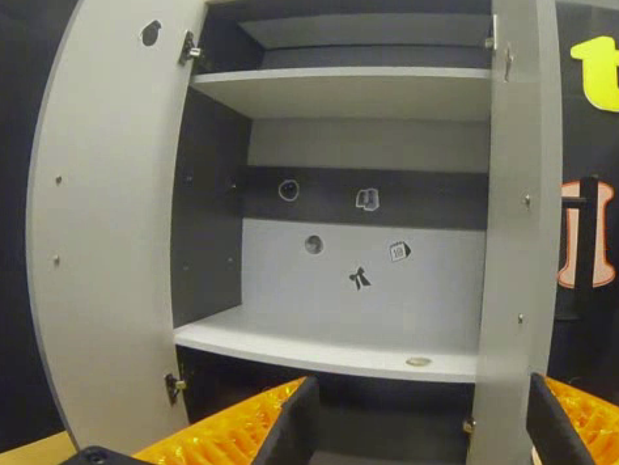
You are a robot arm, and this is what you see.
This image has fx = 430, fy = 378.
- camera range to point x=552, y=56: 22.1 cm
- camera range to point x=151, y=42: 51.5 cm
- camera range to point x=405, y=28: 63.8 cm
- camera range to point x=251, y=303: 88.0 cm
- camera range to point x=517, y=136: 30.6 cm
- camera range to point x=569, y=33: 88.1 cm
